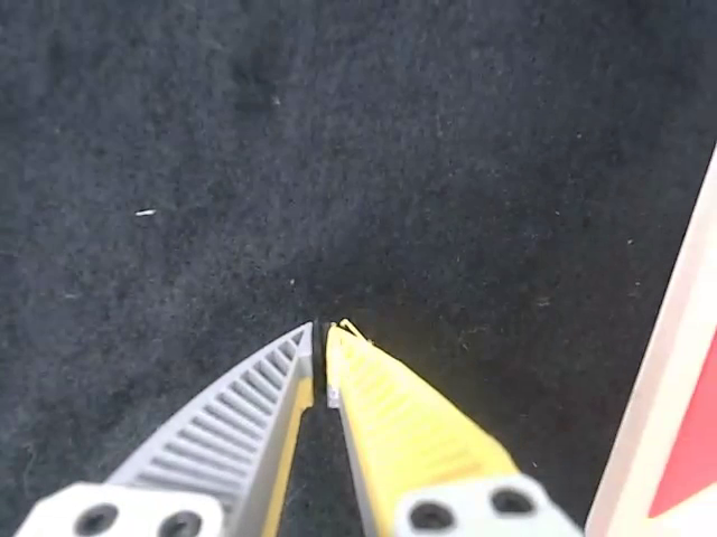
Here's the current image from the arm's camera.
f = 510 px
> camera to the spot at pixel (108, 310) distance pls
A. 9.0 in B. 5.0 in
B.
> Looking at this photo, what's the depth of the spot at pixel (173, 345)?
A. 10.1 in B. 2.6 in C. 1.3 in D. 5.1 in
D.
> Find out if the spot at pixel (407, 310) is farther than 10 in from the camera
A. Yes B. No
B.
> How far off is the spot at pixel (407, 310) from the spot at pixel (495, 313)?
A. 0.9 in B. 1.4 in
A.
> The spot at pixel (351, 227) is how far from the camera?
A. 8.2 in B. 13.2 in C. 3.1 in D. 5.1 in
D.
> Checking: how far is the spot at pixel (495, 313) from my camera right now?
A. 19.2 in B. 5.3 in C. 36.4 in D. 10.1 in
B.
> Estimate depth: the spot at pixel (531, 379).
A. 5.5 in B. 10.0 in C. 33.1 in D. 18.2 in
A.
